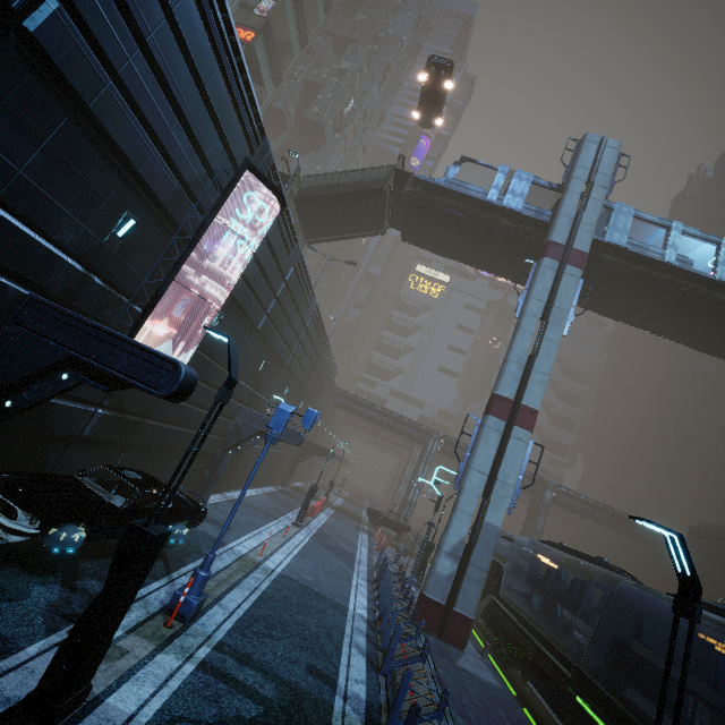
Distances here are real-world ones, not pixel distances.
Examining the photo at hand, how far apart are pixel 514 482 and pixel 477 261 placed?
49.6 feet

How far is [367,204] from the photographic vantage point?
23.6m

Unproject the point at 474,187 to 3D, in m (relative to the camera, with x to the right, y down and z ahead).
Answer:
(6.69, -10.49, 21.72)

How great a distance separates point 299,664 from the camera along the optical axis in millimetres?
8461

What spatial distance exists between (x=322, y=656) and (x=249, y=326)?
40.5 feet

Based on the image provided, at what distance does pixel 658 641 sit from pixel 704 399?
6832cm

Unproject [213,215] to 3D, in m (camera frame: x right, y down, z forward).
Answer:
(-4.22, -4.16, 10.27)

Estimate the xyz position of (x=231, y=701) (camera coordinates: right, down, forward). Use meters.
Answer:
(-2.34, 6.06, 6.47)

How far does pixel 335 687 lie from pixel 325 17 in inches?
2217

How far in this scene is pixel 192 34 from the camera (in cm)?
797

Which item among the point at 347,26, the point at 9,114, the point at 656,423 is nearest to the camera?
the point at 9,114

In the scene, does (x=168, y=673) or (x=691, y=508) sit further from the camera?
(x=691, y=508)

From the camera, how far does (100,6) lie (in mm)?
6199

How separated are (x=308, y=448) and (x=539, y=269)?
25611 millimetres

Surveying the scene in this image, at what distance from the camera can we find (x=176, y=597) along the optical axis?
8.06 metres

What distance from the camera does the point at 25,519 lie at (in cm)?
669

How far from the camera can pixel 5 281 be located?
21.4 feet

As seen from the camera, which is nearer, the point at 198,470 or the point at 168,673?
the point at 168,673

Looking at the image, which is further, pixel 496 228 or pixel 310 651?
pixel 496 228

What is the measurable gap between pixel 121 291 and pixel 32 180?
10.9 feet

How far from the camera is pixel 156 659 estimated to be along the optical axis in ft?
21.9

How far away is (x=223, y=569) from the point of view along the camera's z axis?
11602mm

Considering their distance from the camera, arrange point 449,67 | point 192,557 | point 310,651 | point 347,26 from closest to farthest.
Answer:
point 310,651, point 192,557, point 449,67, point 347,26
